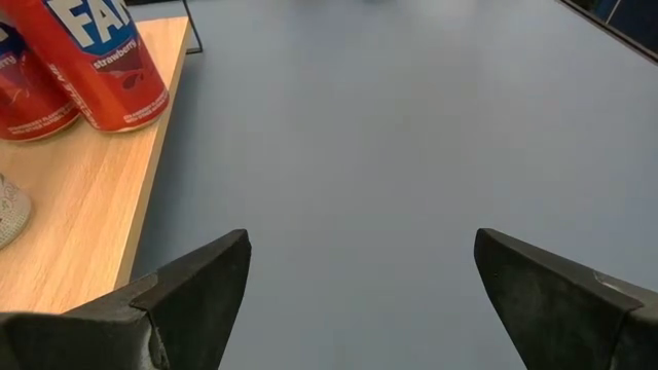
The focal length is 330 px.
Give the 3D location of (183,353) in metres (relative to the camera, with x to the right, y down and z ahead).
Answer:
(-0.031, 0.034, 0.069)

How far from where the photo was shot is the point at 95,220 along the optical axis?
0.739ft

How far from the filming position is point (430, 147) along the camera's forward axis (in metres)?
0.332

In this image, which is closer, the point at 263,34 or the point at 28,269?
the point at 28,269

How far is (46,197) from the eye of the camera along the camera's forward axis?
9.49 inches

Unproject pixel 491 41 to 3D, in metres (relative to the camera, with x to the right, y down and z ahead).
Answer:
(0.234, -0.217, 0.483)

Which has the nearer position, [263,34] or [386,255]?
[386,255]

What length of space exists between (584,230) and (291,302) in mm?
229

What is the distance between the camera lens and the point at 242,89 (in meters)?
0.414

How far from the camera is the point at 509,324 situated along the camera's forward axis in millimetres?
90

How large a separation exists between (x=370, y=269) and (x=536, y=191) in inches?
6.47

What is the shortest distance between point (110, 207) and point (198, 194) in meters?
0.078

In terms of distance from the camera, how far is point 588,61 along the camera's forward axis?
0.436 metres

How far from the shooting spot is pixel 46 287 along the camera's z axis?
7.51 inches

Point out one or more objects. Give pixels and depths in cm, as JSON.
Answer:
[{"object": "shelf", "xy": [71, 215], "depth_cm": 22.9}, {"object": "red can", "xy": [103, 62], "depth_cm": 23.0}]

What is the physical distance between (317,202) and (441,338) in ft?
0.467

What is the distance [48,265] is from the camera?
201mm
